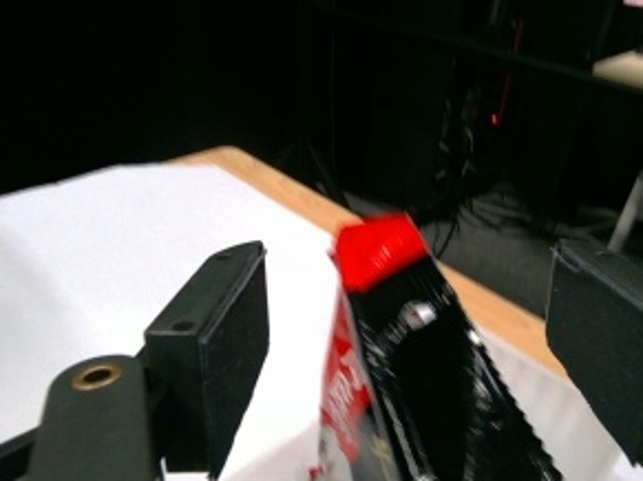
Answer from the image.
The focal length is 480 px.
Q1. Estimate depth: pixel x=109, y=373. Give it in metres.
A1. about 0.067 metres

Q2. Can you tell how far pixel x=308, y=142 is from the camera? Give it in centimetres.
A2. about 154.0 centimetres

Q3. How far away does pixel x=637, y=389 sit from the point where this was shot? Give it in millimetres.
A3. about 68 millimetres

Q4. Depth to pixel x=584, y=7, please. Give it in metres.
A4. about 1.765 metres

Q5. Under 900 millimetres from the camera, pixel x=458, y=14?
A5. no

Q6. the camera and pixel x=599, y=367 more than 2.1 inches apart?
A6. yes

